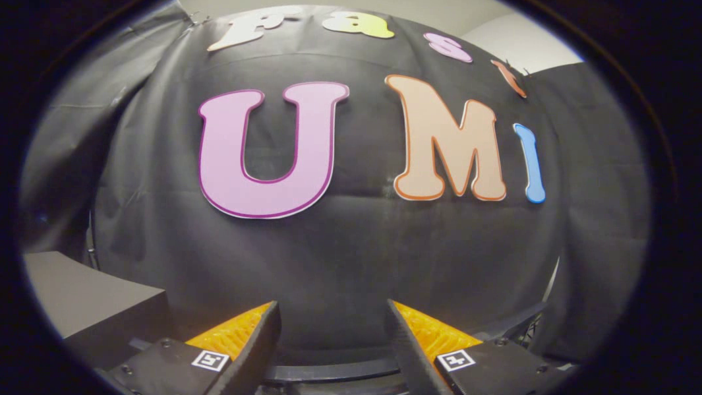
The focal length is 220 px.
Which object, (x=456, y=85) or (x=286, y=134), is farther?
(x=456, y=85)

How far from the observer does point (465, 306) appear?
1.216 feet

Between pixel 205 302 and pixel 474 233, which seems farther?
pixel 474 233

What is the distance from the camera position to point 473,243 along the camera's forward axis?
0.38 meters

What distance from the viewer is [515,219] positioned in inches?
16.54

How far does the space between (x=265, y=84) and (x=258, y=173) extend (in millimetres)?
190

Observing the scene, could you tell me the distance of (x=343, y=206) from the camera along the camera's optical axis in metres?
0.32

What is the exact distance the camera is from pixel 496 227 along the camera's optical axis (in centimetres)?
40.1

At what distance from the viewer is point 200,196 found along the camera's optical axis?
27.3 centimetres

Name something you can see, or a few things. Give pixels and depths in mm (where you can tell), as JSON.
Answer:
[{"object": "pale room wall", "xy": [505, 39]}, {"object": "gray box-shaped block", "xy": [91, 303]}, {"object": "black cloth wall", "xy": [341, 253], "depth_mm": 309}, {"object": "washing machine", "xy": [335, 388]}]

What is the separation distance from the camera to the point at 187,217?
0.26 meters

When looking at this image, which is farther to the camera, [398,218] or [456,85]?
[456,85]

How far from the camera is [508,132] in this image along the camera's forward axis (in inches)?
18.48

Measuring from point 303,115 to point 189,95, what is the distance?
0.836 feet

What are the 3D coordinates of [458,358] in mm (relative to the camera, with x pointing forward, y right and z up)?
(55, 46, -72)

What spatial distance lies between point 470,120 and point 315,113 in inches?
13.64

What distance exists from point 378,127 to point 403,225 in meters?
0.19

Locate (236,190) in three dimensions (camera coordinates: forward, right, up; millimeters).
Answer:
(279, -162, 16)
